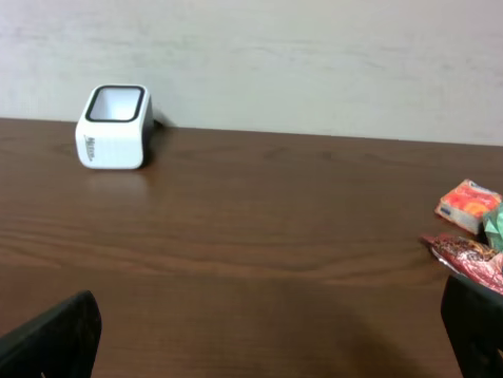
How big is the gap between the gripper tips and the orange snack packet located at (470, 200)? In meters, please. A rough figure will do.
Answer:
0.39 meters
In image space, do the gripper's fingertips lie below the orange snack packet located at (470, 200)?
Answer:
Yes
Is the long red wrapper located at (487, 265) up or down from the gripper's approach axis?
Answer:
Down
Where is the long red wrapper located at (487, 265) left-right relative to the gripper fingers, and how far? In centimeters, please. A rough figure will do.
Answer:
Right by 21 centimeters
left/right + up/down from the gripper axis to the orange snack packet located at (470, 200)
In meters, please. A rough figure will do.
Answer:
Right by 0.25 meters; down by 0.11 meters
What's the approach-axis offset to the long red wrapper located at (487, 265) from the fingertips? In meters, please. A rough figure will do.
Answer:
0.19 meters
